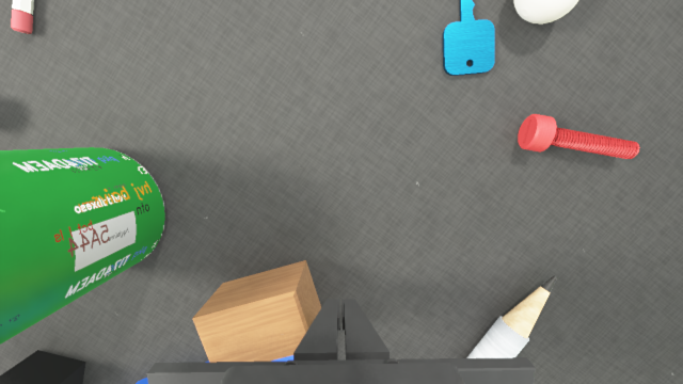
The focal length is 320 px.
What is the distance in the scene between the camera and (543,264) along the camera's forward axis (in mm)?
196

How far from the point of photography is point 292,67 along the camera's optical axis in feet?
0.590

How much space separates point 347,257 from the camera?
198 mm

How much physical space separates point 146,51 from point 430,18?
159 millimetres

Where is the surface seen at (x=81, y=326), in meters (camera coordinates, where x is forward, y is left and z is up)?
(0.209, 0.169, -0.088)

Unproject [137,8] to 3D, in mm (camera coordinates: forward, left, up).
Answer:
(176, 112, 101)

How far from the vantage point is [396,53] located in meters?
0.178

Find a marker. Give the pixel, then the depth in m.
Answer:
[513,326], 0.187 m

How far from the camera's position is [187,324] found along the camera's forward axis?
0.680 ft

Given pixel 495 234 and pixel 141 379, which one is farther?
pixel 141 379

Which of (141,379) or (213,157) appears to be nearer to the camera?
(213,157)

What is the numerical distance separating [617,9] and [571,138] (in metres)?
0.074

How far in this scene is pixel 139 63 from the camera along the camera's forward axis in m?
0.181

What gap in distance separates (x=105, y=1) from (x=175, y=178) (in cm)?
10.2

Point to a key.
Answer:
(469,44)

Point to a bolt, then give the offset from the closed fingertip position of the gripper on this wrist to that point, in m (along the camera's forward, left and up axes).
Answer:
[546,133], offset (-0.001, -0.106, 0.088)

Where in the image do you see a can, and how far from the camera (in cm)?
[69,227], 12.6 cm

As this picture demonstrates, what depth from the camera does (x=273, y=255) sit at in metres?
0.198

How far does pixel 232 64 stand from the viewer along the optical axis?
0.180 m

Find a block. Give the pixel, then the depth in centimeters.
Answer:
[258, 315], 15.9 centimeters

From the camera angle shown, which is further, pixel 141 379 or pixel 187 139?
pixel 141 379

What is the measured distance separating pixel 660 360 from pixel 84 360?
374 millimetres
